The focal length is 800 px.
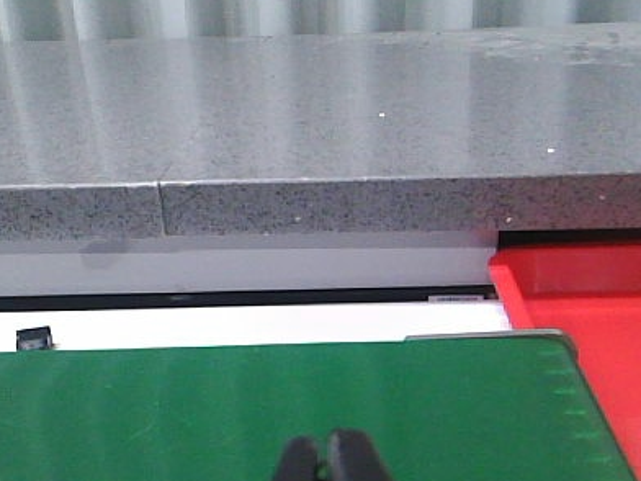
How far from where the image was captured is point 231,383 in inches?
13.82

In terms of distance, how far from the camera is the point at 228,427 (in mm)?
321

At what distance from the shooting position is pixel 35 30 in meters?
1.138

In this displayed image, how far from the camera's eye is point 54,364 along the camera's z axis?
0.371 metres

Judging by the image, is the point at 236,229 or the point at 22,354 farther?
the point at 236,229

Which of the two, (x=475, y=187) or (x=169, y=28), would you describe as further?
(x=169, y=28)

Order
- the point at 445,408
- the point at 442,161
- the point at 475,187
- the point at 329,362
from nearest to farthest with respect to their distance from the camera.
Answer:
the point at 445,408 → the point at 329,362 → the point at 475,187 → the point at 442,161

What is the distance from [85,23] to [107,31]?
3.0 cm

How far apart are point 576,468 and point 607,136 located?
1.151 ft

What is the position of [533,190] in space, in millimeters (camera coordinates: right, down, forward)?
(136, -32, 514)

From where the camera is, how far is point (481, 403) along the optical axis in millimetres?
329

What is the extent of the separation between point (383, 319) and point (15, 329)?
256 mm

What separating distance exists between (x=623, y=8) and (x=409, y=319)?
73.8 centimetres

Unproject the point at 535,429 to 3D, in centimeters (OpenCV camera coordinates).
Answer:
(8.4, 7.4, 31.1)

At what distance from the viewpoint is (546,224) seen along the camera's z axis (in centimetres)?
52.3

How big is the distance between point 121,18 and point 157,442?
36.49 inches

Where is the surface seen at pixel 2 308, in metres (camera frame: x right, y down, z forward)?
(-0.231, 0.050, 0.587)

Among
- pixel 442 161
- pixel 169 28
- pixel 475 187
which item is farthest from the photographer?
pixel 169 28

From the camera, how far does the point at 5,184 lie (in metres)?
0.535

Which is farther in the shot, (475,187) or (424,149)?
(424,149)

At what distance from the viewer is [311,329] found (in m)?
0.535

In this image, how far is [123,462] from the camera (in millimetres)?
304

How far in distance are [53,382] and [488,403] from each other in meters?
0.190
